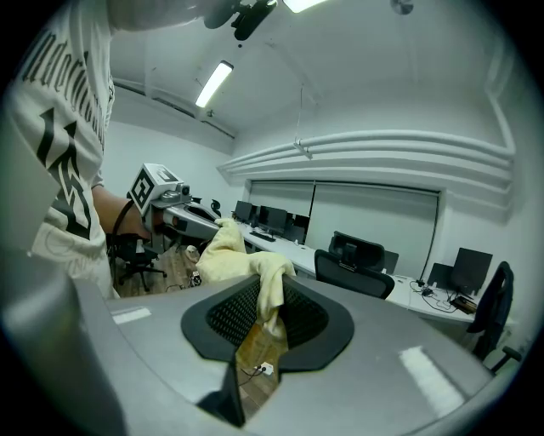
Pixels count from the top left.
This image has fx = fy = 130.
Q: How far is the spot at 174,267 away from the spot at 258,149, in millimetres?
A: Looks like 2751 mm.
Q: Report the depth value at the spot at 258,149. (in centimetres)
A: 258.2 cm from the camera.
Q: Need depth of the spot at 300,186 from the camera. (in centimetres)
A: I'd estimate 221.4 cm.
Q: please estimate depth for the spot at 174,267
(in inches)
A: The spot at 174,267 sits about 66.1 in away.
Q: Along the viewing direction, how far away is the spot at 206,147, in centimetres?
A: The spot at 206,147 sits about 296.3 cm away.
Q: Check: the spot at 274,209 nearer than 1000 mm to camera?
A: no
